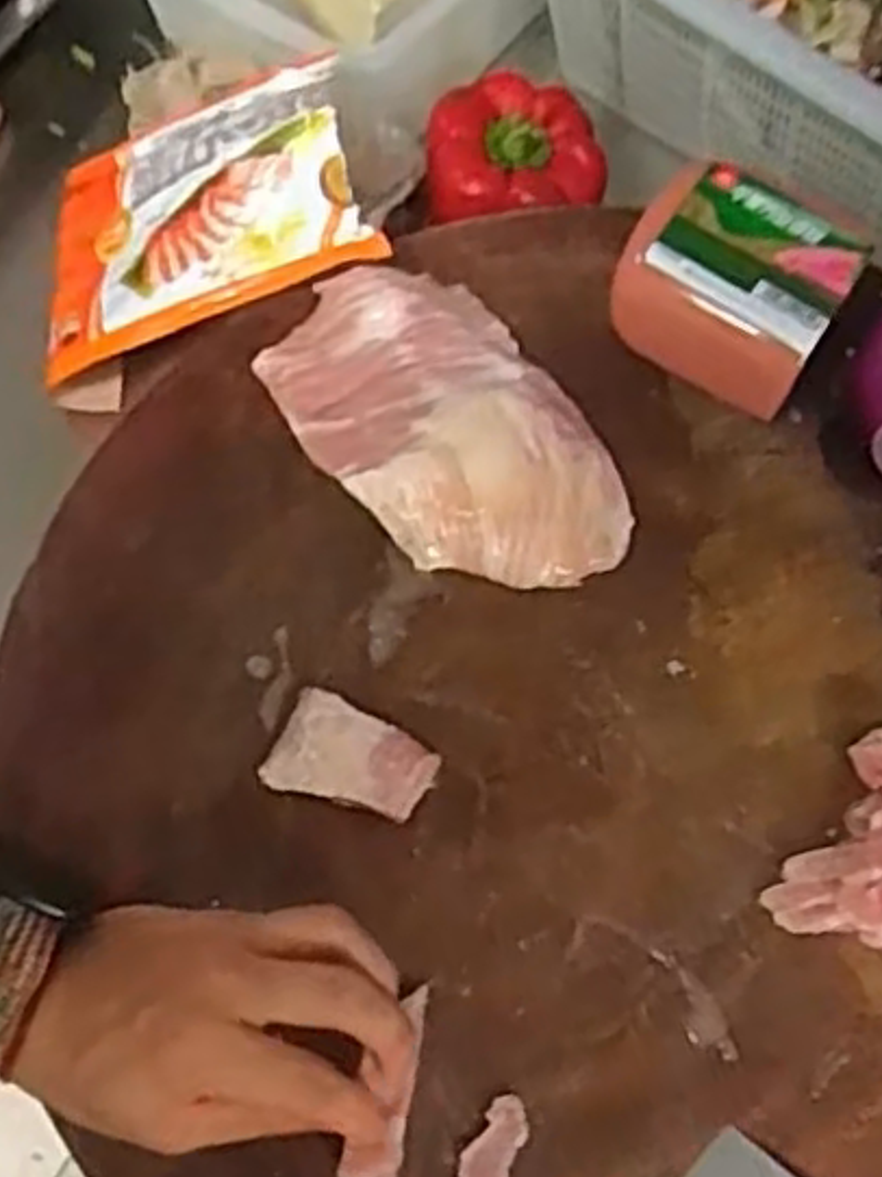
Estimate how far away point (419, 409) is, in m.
0.506
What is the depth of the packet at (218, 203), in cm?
56.8
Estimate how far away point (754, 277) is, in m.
0.486
